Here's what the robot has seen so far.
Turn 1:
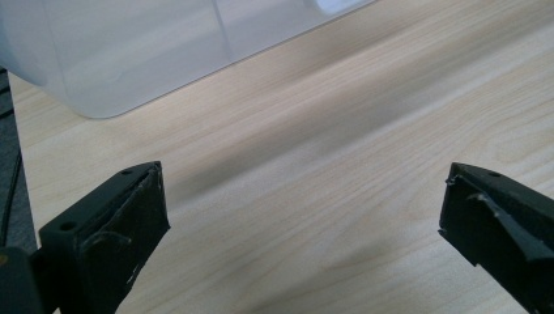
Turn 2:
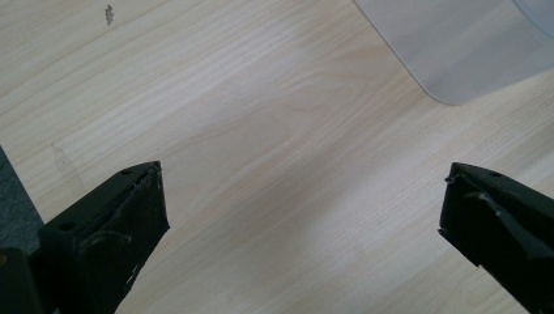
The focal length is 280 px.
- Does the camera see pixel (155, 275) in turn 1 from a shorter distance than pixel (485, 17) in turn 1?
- yep
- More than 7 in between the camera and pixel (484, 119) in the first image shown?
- nope
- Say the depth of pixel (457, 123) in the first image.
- About 5.4 in.
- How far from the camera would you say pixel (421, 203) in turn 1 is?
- Looks like 4.9 in.
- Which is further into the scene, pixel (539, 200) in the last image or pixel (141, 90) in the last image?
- Pixel (141, 90) in the last image is the more distant one.
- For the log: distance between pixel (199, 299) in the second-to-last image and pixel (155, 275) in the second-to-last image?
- Just about 0.9 in.
